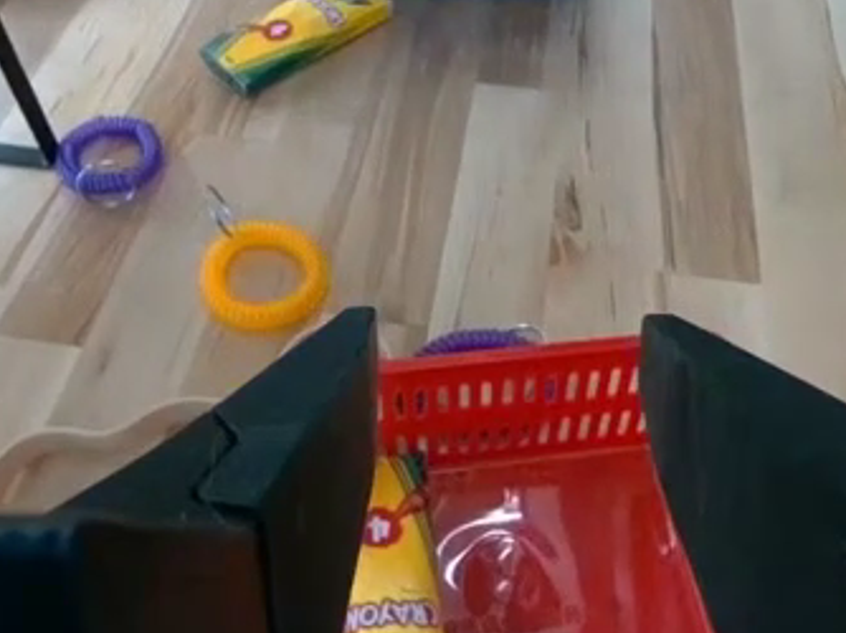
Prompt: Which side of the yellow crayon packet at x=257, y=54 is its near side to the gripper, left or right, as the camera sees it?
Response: Right

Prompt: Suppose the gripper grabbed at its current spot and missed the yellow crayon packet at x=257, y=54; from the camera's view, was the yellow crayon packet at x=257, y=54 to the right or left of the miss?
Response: Left

